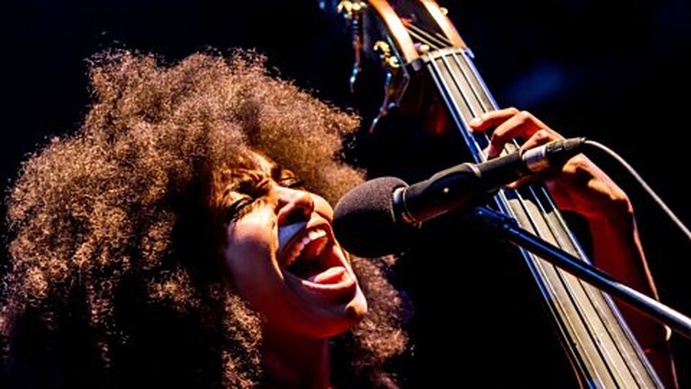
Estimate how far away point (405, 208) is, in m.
1.54
